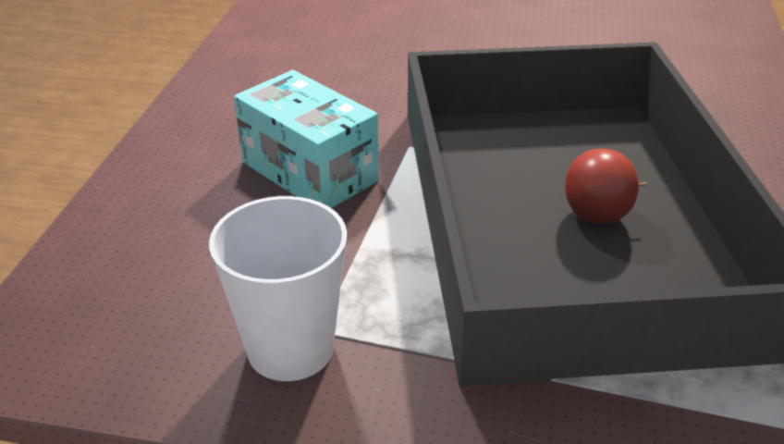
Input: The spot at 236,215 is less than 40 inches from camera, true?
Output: Yep.
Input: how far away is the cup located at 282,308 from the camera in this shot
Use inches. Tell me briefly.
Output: Estimated at 21 inches.
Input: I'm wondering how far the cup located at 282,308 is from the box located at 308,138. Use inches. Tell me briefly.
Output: Looks like 9 inches.
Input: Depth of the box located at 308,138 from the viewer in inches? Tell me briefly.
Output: The depth is 29 inches.
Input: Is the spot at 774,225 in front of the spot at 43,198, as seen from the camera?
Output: Yep.
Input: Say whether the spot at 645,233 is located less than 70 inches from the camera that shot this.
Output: Yep.
